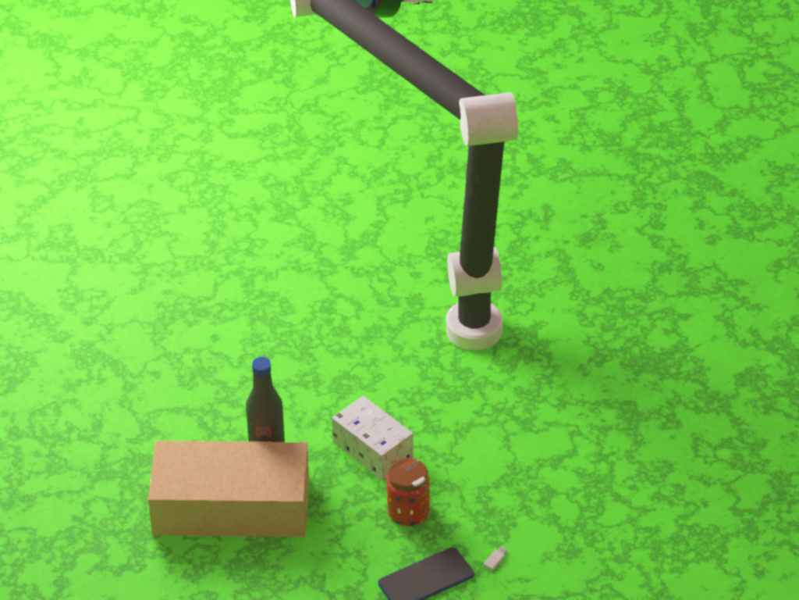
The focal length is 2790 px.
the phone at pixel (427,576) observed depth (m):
4.39
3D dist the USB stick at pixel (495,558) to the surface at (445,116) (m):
1.09
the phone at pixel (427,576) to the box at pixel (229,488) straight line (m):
0.34
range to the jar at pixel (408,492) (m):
4.42
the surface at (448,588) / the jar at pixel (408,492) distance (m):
0.17
